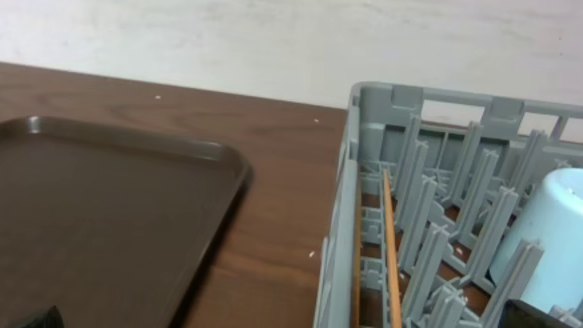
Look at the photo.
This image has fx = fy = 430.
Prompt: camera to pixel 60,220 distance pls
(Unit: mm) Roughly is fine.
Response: 371 millimetres.

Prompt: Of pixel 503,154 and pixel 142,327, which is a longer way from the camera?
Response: Pixel 503,154.

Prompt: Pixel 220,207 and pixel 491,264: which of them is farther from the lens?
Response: Pixel 220,207.

